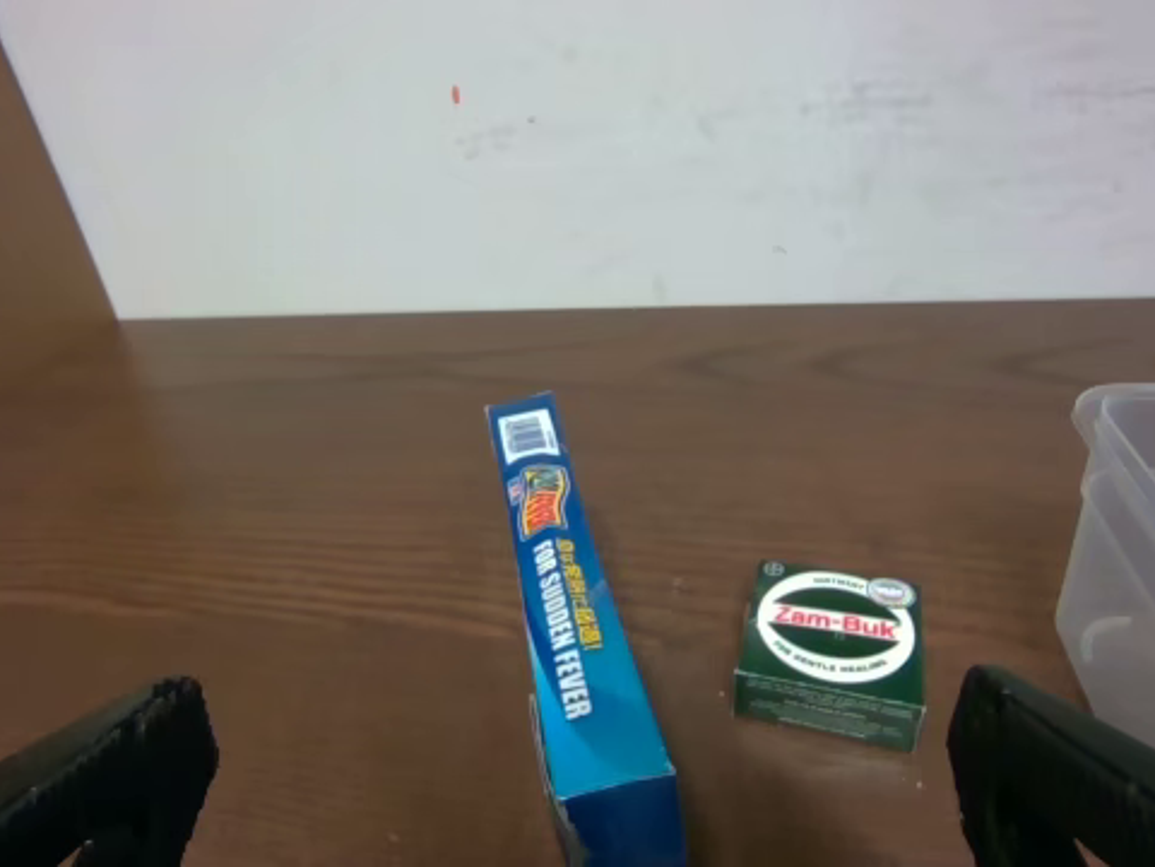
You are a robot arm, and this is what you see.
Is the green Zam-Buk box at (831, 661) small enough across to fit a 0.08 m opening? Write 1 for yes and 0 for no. 1
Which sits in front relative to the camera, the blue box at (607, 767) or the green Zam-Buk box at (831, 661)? The blue box.
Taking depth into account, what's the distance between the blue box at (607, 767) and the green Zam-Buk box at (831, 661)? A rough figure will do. About 0.14 m.
